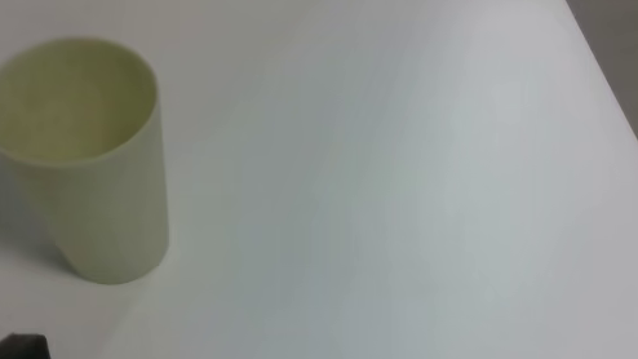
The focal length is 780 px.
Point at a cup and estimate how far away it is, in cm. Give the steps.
Location: (70, 112)
Edge pixels: (34, 48), (165, 251)
Size in pixels = sqrt((165 - 34)^2 + (251 - 48)^2) = 242 px
Actual size ≈ 11.5 cm
Distance from the camera = focal length * actual size / size in pixels = 780 * 11.5 / 242 = 37.1 cm
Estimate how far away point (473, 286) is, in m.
0.41
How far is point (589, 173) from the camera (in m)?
0.47
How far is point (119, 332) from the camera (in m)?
0.37
